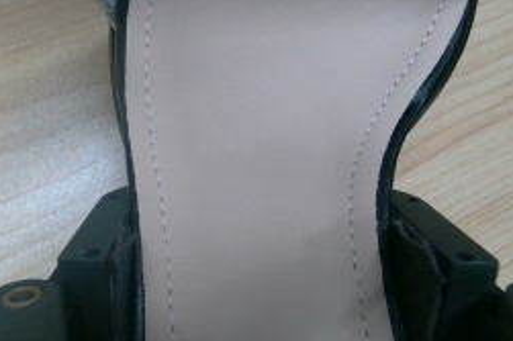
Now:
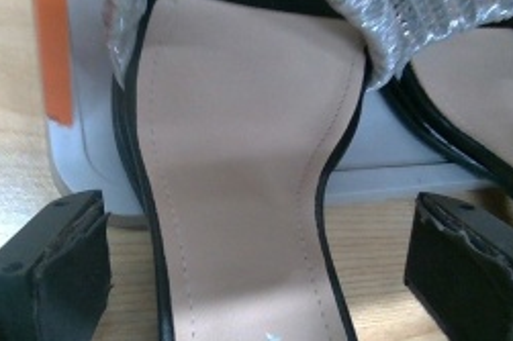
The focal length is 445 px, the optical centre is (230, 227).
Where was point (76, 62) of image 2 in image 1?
out of view
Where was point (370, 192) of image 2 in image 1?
out of view
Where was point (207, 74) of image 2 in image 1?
out of view
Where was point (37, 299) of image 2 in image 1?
on the gripper
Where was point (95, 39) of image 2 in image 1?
out of view
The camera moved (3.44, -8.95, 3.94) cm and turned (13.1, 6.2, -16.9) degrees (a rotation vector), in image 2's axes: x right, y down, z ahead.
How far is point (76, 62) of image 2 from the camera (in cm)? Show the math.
Same point in image 1: out of view, so can't triangulate
Depth by eye: about 13.8 cm
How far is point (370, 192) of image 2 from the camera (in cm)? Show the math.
Same point in image 1: out of view, so can't triangulate
Depth by eye: about 17.0 cm
